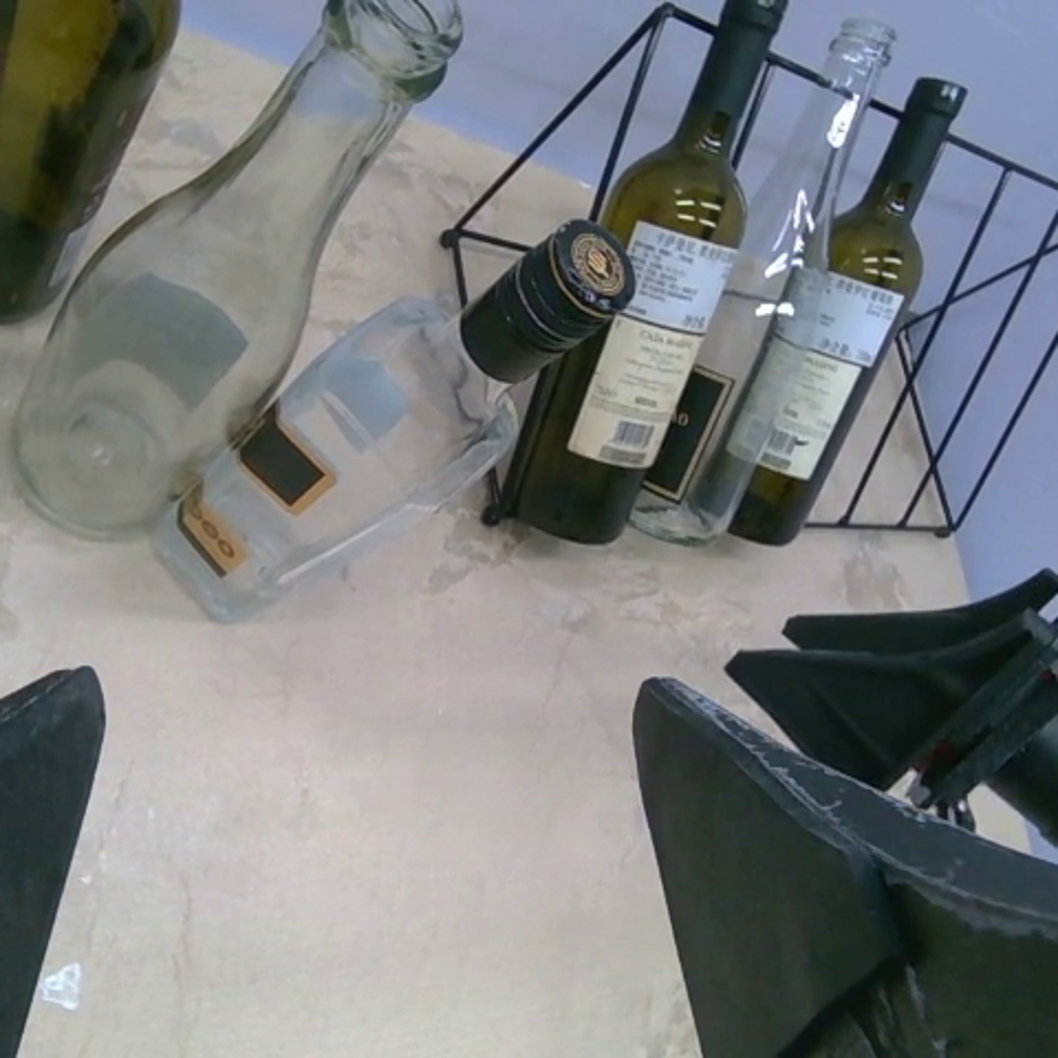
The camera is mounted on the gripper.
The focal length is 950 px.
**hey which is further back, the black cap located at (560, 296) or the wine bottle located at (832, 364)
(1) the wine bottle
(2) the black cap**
1

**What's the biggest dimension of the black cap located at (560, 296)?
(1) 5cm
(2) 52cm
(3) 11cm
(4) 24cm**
1

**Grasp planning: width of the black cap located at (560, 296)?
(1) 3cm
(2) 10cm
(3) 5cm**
1

